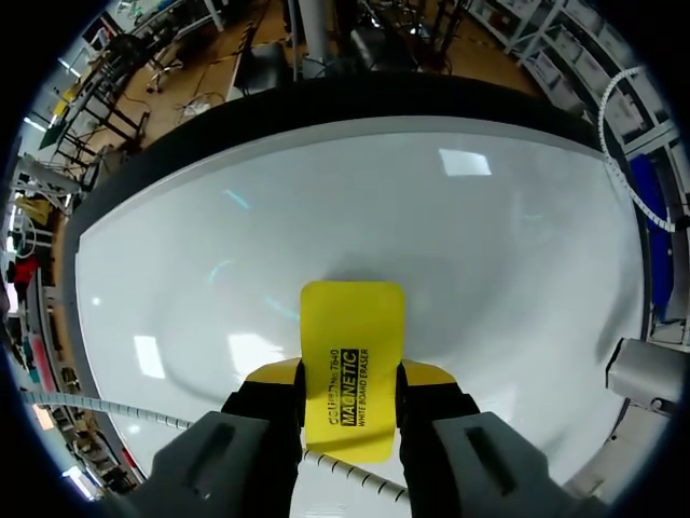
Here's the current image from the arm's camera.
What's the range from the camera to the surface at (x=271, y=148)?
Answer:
The distance from the camera to the surface at (x=271, y=148) comes out to 5 inches.
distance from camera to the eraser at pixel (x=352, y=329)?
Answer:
The camera is separated from the eraser at pixel (x=352, y=329) by 4 inches.
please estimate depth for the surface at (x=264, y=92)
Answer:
From the viewpoint of this photo, the surface at (x=264, y=92) is 6 inches away.
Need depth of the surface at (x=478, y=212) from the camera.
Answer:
Relative to the camera, the surface at (x=478, y=212) sits at a depth of 5 inches.
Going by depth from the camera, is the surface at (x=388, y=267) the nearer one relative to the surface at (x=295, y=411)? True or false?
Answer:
false
